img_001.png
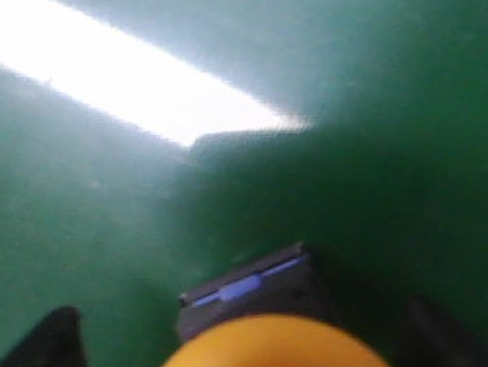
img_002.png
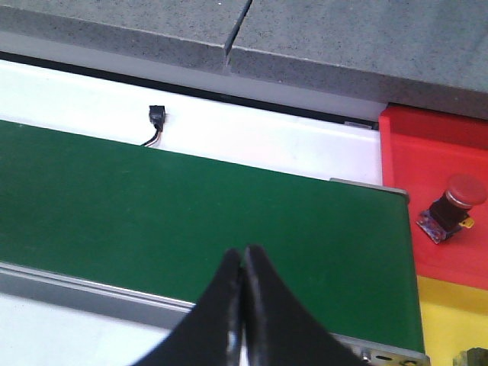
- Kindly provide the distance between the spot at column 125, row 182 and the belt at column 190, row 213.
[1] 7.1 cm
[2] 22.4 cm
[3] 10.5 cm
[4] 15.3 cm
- 1
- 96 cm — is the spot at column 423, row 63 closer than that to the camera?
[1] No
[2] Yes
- 2
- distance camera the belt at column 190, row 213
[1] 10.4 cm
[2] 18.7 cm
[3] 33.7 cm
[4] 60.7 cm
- 3
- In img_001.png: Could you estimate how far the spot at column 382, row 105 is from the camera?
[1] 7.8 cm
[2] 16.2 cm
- 2
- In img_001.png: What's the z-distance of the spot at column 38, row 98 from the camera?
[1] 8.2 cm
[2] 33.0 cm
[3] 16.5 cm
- 3
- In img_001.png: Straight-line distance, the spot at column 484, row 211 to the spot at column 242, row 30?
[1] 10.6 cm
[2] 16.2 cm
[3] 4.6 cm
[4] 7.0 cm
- 4
